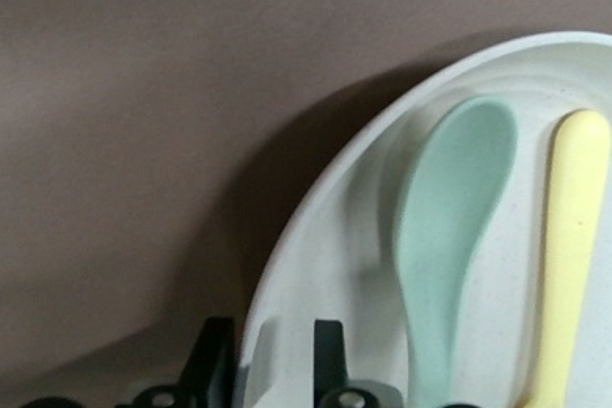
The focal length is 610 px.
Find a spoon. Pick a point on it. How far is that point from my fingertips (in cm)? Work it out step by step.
Where the fingertips would meet: at (274, 377), depth ≈ 16.4 cm
Spoon: at (462, 163), depth ≈ 16.7 cm
Forward = object depth − fingertip depth = 16.7 − 16.4 = 0.3 cm
Right of the fingertips ≈ 5.1 cm
Down from the fingertips ≈ -5.8 cm
Distance = √(forward² + right² + down²) = √(0.3² + 5.1² + (-5.8)²) = 7.7 cm
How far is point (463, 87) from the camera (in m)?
0.17
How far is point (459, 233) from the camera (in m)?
0.17
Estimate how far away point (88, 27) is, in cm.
13.8
